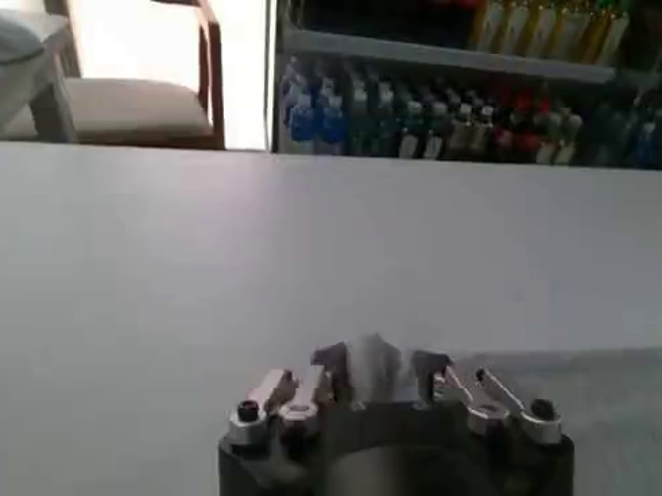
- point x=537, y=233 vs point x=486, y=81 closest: point x=537, y=233
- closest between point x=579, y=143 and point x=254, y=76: point x=579, y=143
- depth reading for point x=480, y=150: 1.24 m
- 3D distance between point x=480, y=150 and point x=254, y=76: 0.84 m
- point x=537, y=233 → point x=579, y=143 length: 1.19 m
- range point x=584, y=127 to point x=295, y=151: 0.88 m
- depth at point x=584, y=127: 1.31 m
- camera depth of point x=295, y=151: 1.19 m
